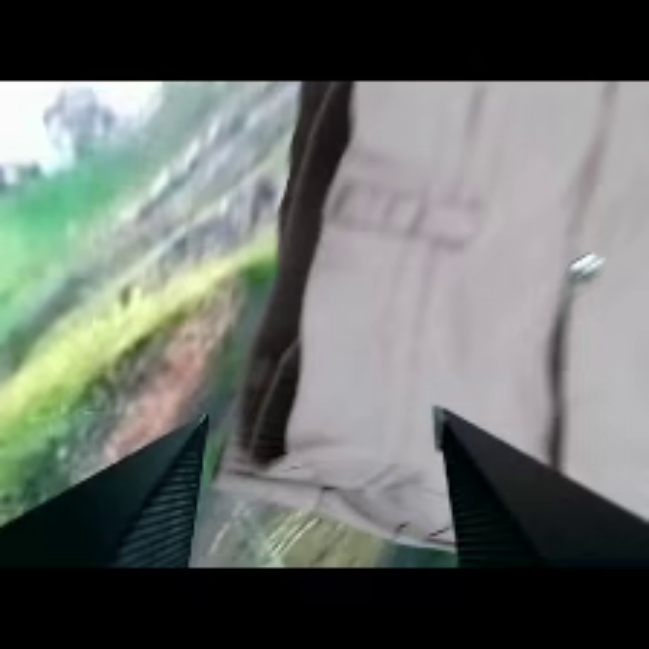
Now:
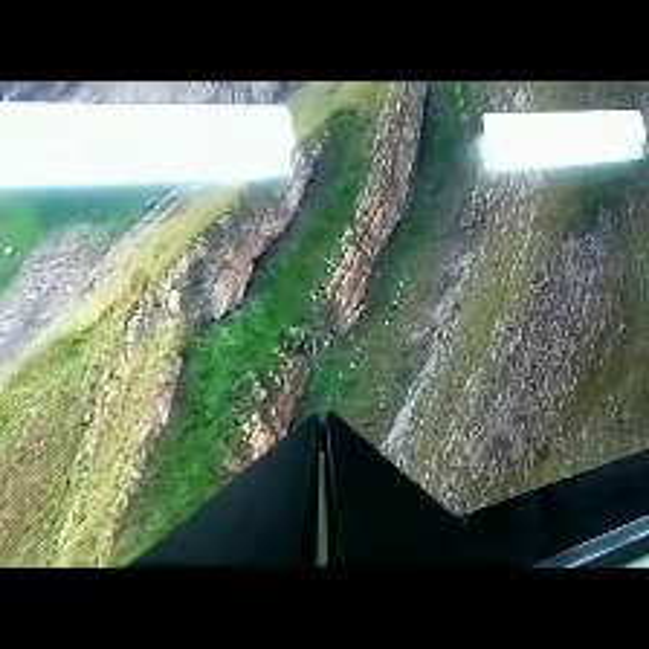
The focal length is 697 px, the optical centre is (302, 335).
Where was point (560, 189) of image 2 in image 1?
out of view
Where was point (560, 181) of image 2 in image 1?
out of view
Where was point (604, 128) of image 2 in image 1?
out of view
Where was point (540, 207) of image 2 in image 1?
out of view
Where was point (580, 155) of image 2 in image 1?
out of view
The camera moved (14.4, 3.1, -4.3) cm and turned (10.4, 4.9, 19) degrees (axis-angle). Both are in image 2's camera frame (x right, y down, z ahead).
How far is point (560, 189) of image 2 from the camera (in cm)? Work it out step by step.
Match in image 1: out of view, so can't triangulate
Estimated depth: about 42.7 cm
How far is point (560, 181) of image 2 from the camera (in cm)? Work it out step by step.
Match in image 1: out of view, so can't triangulate
Estimated depth: about 42.9 cm
